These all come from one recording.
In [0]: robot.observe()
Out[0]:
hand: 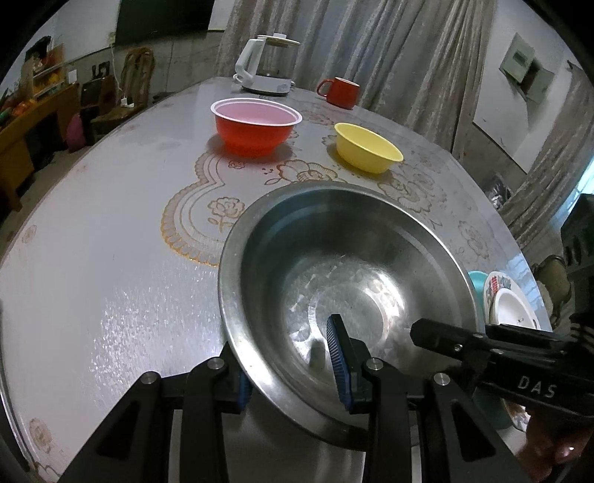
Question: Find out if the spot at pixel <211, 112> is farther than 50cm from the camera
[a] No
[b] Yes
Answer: a

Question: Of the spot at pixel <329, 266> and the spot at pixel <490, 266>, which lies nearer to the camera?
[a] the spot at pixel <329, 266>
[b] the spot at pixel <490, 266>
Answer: a

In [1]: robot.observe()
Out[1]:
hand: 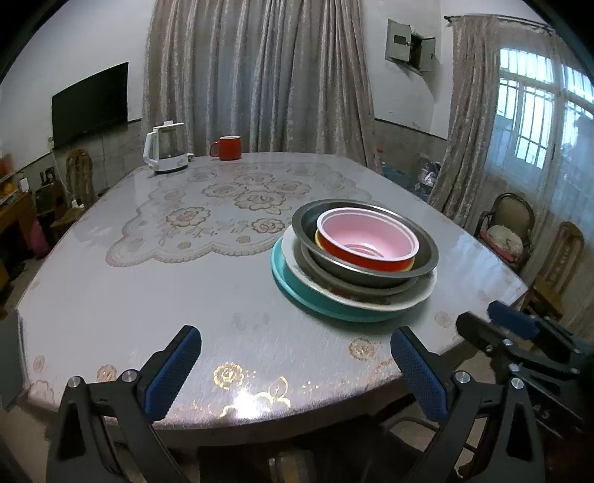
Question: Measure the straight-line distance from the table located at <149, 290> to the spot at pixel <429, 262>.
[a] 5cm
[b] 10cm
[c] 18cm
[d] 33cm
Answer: d

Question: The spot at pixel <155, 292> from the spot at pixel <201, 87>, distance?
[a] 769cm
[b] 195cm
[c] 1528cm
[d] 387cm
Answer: b

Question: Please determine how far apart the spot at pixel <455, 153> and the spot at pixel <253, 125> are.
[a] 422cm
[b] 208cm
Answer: b

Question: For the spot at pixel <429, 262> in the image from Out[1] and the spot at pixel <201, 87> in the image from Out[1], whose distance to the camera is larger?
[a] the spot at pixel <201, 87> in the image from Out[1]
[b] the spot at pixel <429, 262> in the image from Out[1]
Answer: a

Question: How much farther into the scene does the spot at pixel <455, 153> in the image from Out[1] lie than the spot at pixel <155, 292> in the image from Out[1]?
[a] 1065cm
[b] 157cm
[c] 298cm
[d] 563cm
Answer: b

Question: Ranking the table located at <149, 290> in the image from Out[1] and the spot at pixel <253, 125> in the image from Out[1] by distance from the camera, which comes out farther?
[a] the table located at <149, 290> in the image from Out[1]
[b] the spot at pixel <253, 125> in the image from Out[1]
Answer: b

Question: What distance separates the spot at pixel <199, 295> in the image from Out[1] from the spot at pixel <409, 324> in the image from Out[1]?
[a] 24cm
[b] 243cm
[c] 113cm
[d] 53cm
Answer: a

